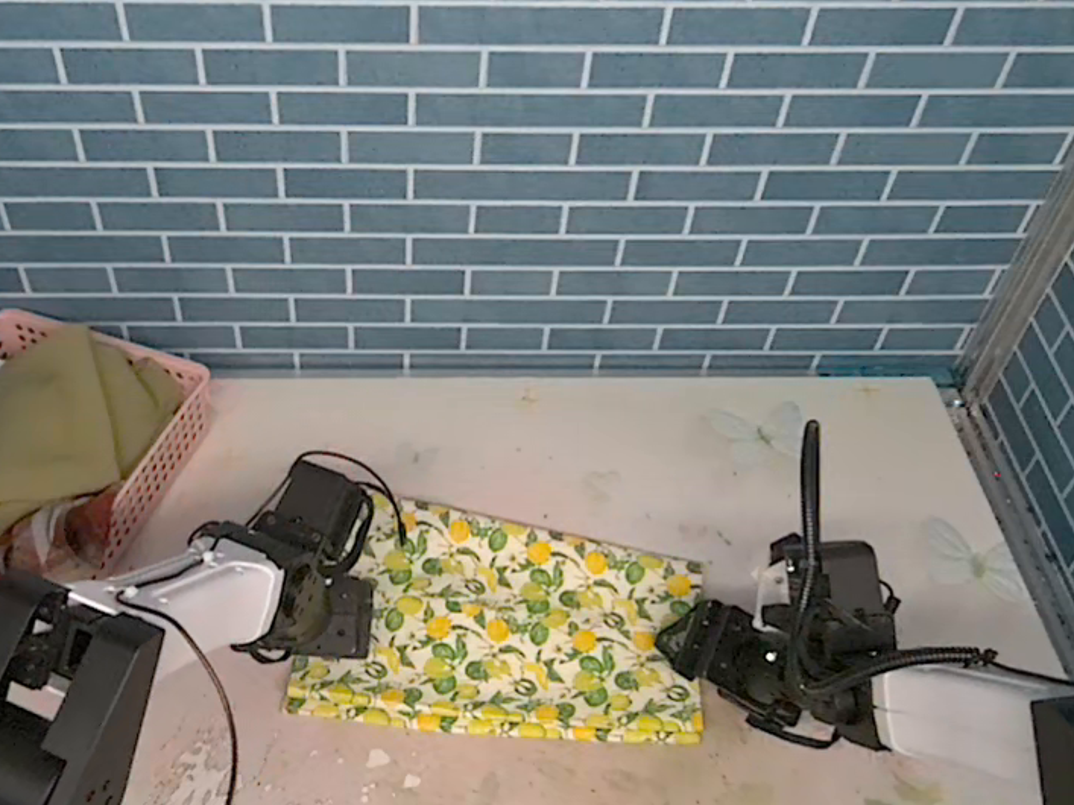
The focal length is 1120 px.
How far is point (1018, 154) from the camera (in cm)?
106.9
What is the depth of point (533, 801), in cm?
93.0
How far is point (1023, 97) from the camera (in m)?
1.03
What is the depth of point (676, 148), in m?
1.06
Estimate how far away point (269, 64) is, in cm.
99.3
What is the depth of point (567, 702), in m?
0.98
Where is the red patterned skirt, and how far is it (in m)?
(63, 539), 0.946 m
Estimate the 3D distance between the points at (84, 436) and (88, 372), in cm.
6.2
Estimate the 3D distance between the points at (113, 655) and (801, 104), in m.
0.82
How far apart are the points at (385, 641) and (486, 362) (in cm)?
39.3
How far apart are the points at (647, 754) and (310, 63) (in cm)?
67.1
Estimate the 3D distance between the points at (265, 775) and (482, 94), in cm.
63.1
